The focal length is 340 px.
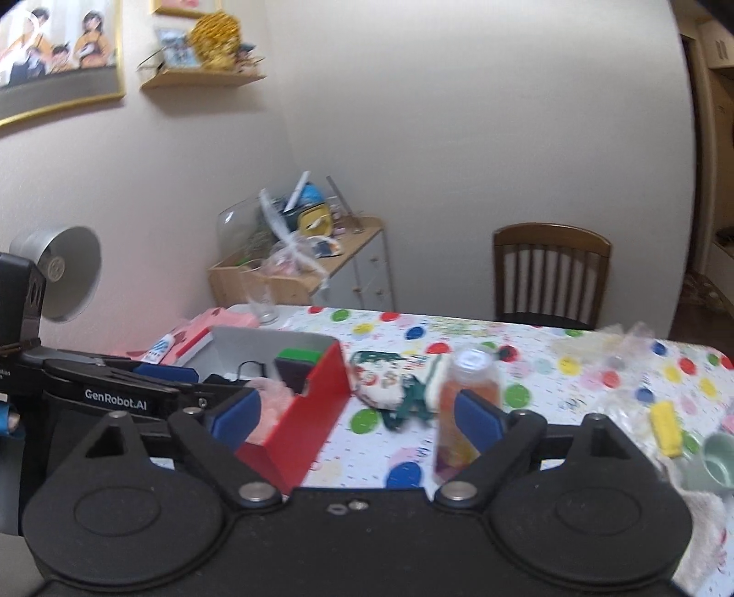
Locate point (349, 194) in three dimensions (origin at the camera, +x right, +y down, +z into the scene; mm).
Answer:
(-42, -458, 1273)

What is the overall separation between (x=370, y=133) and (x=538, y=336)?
937 millimetres

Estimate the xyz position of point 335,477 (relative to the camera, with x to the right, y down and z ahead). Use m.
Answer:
(-0.032, 0.204, 0.391)

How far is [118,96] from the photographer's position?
54.1 cm

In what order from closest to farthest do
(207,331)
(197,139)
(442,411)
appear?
(442,411)
(207,331)
(197,139)

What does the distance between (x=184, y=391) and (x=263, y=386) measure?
27.9 centimetres

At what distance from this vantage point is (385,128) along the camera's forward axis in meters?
1.092

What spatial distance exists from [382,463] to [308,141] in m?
1.209

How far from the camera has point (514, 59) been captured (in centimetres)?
80.1

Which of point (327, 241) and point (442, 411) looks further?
point (327, 241)

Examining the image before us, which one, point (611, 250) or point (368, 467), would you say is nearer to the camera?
point (368, 467)

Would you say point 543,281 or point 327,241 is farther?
point 543,281

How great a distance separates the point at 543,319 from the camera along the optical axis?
113.5 cm

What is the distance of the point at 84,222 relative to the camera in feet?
1.826

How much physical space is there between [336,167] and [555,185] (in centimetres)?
81.0

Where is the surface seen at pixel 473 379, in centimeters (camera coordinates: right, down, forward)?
(9.3, 5.4, 26.8)

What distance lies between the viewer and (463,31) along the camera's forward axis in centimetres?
81.1

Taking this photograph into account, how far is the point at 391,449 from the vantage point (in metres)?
0.417

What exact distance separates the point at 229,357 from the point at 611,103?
1.326 m

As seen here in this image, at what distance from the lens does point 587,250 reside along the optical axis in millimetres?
957

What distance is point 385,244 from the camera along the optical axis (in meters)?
1.320

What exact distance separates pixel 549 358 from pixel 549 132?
82.9 centimetres

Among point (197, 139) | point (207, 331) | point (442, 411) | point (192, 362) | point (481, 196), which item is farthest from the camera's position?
point (481, 196)
